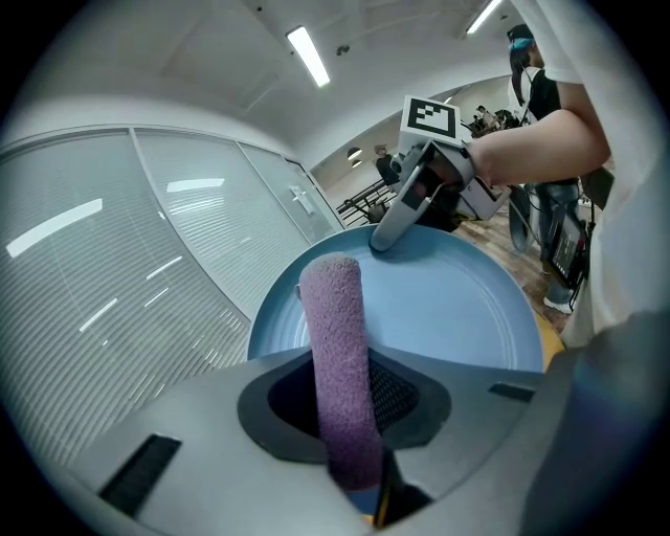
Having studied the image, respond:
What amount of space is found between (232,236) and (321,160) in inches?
120.76

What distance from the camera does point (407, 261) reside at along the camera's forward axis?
16.8 centimetres

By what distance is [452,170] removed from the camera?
13.5cm

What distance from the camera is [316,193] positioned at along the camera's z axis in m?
3.078

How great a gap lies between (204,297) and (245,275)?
27.7cm

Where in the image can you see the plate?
(461, 313)

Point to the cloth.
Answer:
[336, 336]

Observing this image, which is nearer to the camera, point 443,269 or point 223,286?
point 443,269

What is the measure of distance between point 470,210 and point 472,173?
0.048 meters

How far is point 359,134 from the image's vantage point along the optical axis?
272.9cm

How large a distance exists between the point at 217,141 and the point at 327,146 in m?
2.518

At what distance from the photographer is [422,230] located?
16.7 centimetres

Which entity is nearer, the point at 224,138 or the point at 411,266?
the point at 411,266

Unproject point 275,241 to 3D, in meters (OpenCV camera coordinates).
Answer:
(-0.509, -0.200, 1.234)

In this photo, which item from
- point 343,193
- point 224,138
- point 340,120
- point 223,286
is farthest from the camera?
point 343,193

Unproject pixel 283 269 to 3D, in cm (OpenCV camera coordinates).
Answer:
(-41.7, 3.0, 116.0)

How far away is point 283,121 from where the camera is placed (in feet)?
8.650

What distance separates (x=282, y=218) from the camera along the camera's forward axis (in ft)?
4.800

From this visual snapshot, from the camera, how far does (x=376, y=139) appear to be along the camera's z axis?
3676mm
